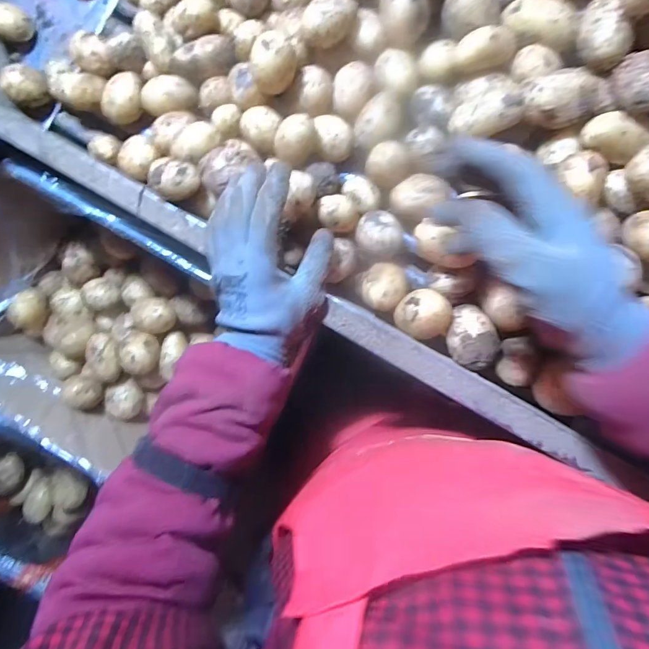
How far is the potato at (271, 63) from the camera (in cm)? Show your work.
Edge pixels: (273, 29), (273, 96)
Real size: about 6.3 cm
Size in pixels = 96 - 29 = 67 px
Focal length: about 400 px
Depth = focal length * real size / size in pixels = 400 * 6.3 / 67 = 37.6 cm
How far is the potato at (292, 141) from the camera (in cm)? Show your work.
Edge pixels: (295, 114), (295, 168)
Real size: about 5.2 cm
Size in pixels = 168 - 114 = 54 px
Depth = focal length * real size / size in pixels = 400 * 5.2 / 54 = 38.5 cm
